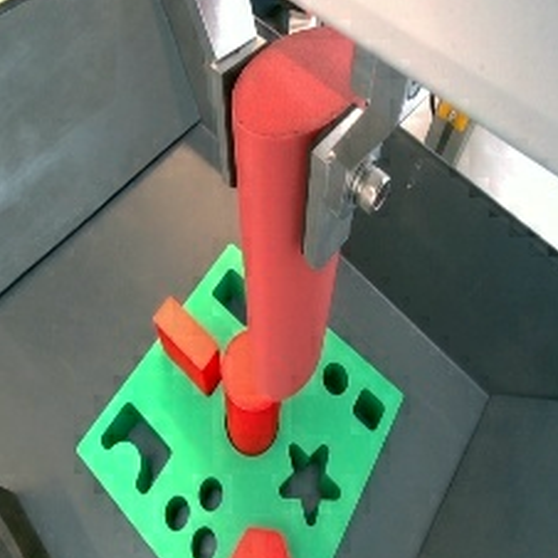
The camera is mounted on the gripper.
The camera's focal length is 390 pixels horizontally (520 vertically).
(1) Checking: how far is the spot at pixel 35,393 from my camera right now?
Solution: 0.419 m
(2) Estimate how far from the lens the spot at pixel 62,124 is.
Solution: 0.488 m
(3) Compare the depth of the spot at pixel 77,529 and the spot at pixel 169,277. Which is farther?
Solution: The spot at pixel 169,277
(4) please estimate depth for the spot at pixel 443,453
Solution: 0.427 m
(5) Checking: how far is the spot at pixel 465,270 from my camera right now?
Solution: 0.423 m
(6) Estimate how far from the lens the spot at pixel 55,50 is.
Solution: 0.481 m
